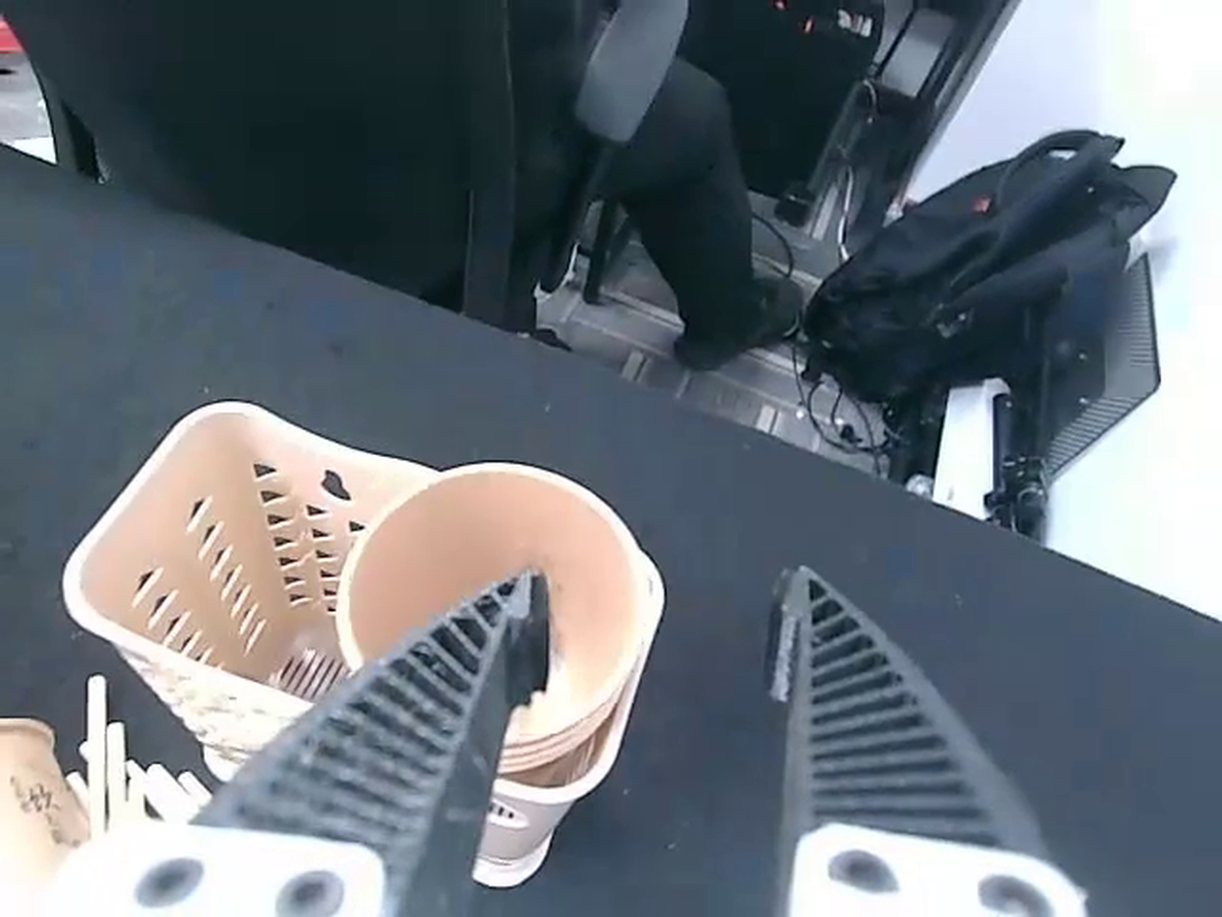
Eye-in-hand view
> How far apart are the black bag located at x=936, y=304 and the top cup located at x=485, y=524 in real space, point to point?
A straight line from the black bag located at x=936, y=304 to the top cup located at x=485, y=524 would be 114.3 centimeters long.
